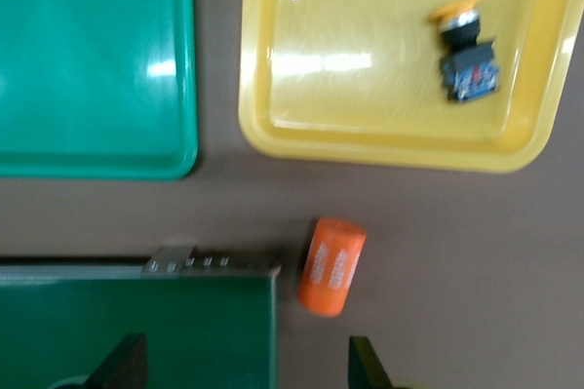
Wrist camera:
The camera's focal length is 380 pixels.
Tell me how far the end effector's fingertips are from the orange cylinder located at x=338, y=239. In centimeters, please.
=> 18.6 centimeters
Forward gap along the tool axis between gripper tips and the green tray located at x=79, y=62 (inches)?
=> 7.5 inches
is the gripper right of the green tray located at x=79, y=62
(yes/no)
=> Yes
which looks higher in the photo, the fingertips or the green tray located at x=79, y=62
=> The green tray located at x=79, y=62
